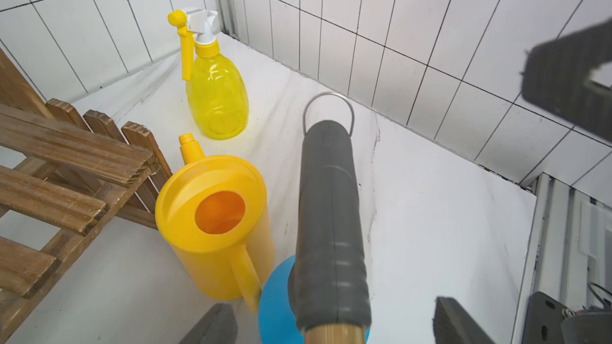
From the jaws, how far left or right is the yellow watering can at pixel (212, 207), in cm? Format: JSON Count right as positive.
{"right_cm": -9.5}
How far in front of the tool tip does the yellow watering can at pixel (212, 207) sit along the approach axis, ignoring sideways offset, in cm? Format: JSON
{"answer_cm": 14.0}
